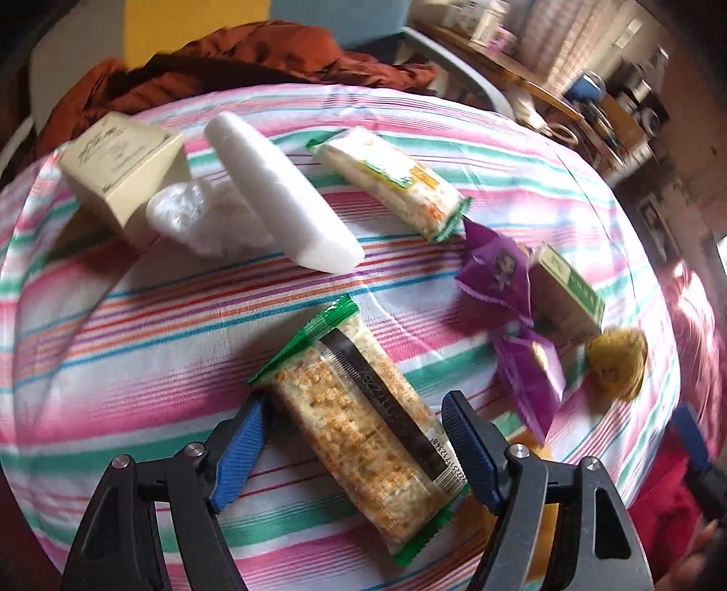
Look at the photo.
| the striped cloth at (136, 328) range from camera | 0.110 meters |
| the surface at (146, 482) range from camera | 0.054 meters |
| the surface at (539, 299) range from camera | 0.167 meters |
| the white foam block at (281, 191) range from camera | 0.095 meters |
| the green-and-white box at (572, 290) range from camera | 0.147 meters |
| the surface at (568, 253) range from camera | 0.208 meters |
